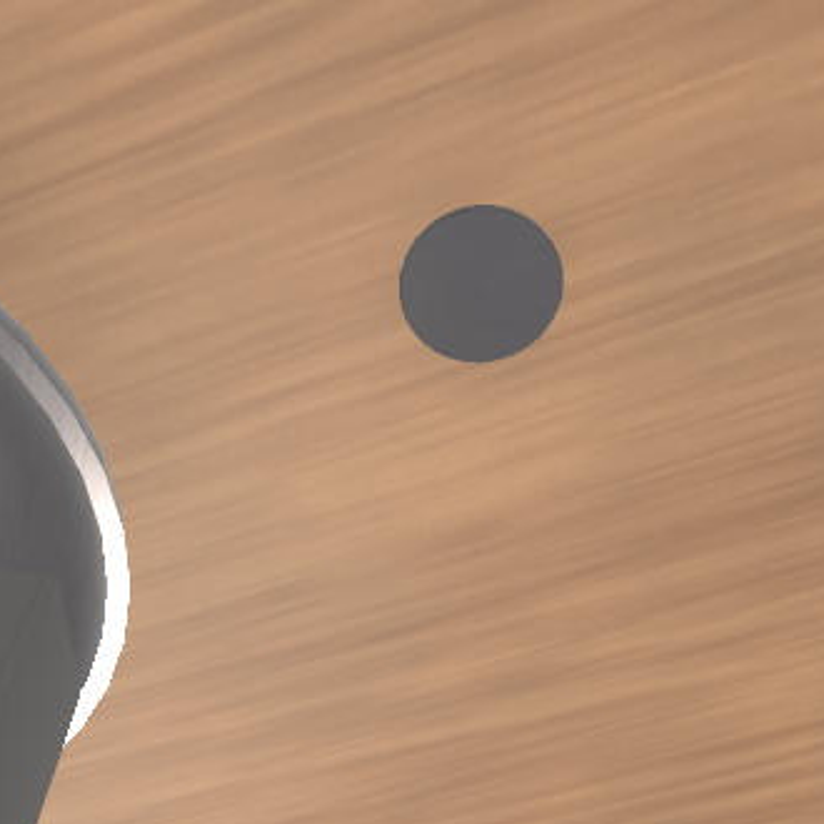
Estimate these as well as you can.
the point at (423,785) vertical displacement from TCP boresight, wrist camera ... down: 11 cm
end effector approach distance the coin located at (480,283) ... 8 cm
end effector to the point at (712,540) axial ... 8 cm
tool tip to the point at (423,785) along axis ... 8 cm
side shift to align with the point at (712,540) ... right: 5 cm
